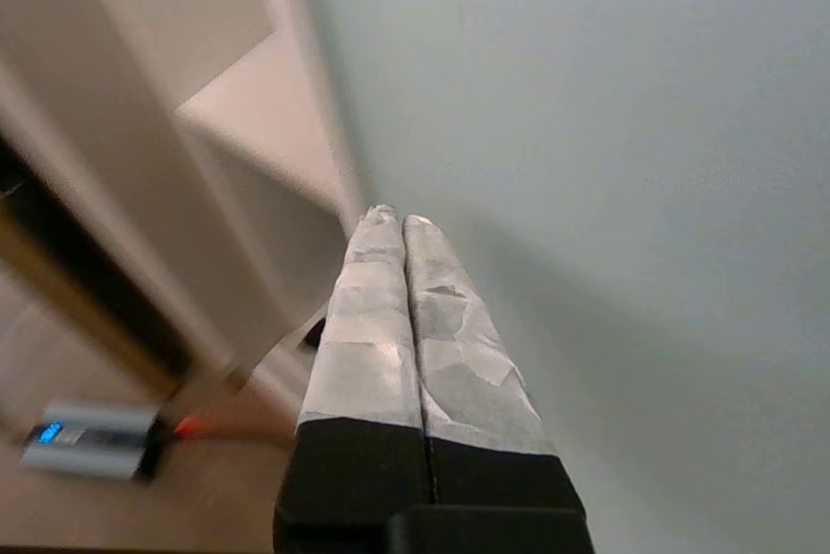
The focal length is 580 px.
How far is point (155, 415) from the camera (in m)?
0.966
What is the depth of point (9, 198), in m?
0.703
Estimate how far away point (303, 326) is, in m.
0.963
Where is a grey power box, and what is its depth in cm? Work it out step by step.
Pixel: (94, 438)
Opposite edges: (29, 436), (167, 444)
Span in pixels = √((167 - 29)² + (444 - 436)²) = 138 px
True span ≈ 24.0 cm
Depth = focal length · true span / span in pixels = 580 · 24.0 / 138 = 100.9 cm
